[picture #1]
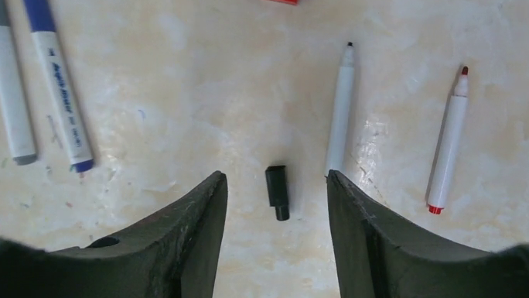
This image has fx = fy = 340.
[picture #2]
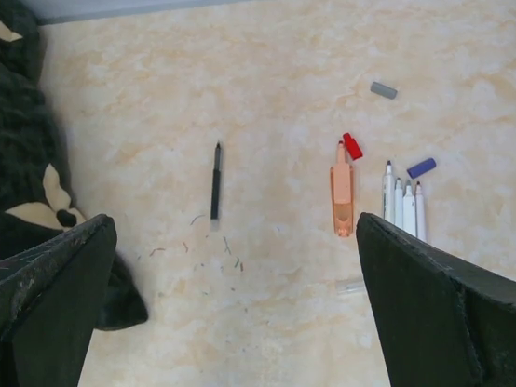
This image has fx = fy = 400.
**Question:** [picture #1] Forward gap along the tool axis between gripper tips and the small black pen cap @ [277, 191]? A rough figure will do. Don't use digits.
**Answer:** Twenty-five millimetres.

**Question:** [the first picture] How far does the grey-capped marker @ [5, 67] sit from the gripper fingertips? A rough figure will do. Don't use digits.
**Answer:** Two hundred two millimetres.

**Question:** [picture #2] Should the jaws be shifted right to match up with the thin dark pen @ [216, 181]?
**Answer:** No.

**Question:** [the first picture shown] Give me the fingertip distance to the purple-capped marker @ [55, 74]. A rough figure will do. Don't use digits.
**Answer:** One hundred sixty-eight millimetres.

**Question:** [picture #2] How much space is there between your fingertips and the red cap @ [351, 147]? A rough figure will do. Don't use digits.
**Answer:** Three hundred sixty-one millimetres.

